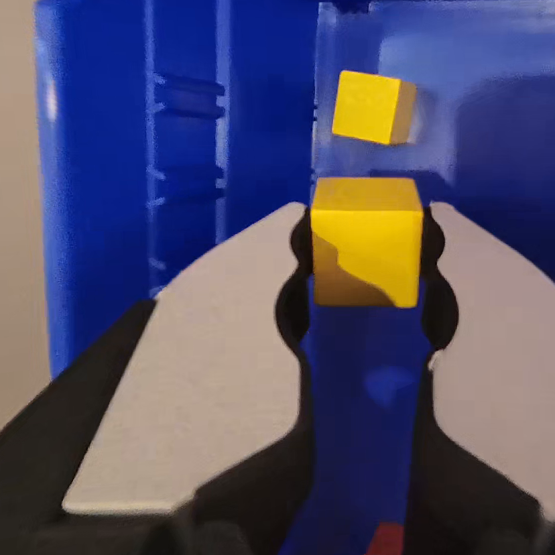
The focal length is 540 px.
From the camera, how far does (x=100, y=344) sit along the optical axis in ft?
0.297

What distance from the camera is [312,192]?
7.87 inches

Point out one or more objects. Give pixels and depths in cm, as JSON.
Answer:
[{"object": "red cube", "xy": [383, 552], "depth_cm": 20.1}, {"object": "yellow cube", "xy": [364, 244], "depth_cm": 11.9}]

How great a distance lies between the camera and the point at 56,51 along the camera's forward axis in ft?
0.378

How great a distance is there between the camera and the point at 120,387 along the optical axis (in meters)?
0.083
